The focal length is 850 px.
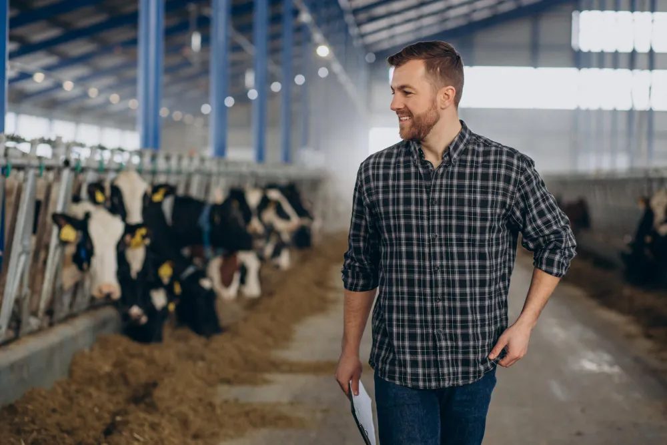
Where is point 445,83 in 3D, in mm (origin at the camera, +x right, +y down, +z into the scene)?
(328, -407, 2494)

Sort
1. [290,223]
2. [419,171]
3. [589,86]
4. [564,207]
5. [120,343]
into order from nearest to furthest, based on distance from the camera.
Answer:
[419,171]
[120,343]
[290,223]
[564,207]
[589,86]

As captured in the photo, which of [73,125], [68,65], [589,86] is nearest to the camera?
[68,65]

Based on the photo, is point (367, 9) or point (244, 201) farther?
point (367, 9)

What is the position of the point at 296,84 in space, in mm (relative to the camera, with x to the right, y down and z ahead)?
(-1692, -6309, 38844)

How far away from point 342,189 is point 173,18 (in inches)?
257

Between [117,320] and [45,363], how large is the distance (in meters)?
1.36

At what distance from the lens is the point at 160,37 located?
8781mm

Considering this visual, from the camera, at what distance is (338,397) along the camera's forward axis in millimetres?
5656

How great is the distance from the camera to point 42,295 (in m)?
5.44

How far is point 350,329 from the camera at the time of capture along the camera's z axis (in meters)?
2.68

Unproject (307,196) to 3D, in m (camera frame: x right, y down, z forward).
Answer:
(-0.48, -0.49, 15.91)

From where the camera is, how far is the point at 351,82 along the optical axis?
30.0m

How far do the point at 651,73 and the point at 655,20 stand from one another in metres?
3.16

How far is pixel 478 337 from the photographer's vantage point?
2.49 m

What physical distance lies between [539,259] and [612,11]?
29.6 metres

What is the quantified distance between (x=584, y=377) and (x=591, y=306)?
3.65 meters

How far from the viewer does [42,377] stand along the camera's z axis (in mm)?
4879

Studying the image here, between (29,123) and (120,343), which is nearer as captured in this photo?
(120,343)

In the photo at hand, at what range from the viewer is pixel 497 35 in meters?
37.3

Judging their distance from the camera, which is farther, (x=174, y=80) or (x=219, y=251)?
(x=174, y=80)

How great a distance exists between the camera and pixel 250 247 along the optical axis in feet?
23.4

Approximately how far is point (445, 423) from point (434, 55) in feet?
3.63
